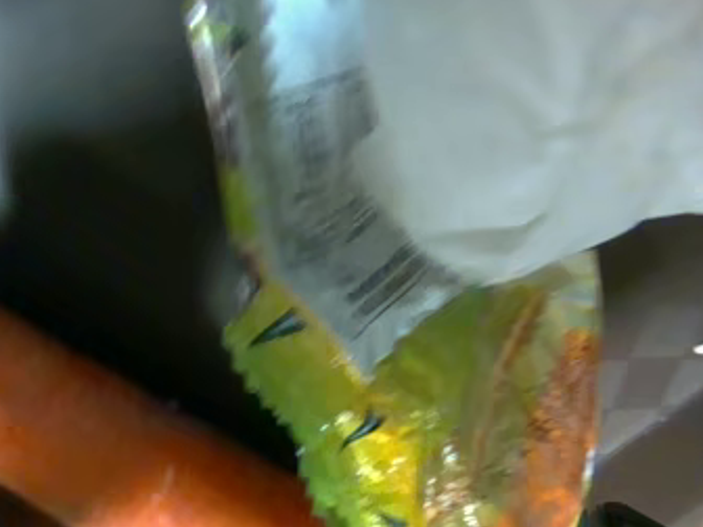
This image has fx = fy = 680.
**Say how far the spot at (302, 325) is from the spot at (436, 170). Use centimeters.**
2.5

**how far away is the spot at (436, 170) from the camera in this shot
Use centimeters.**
8.0

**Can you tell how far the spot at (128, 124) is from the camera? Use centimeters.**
9.2

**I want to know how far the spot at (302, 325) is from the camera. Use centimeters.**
8.4

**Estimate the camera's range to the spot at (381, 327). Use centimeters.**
9.0

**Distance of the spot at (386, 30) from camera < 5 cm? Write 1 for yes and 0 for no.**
0

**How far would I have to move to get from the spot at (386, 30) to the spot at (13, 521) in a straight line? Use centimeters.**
8.6

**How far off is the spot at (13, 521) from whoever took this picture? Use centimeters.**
9.6

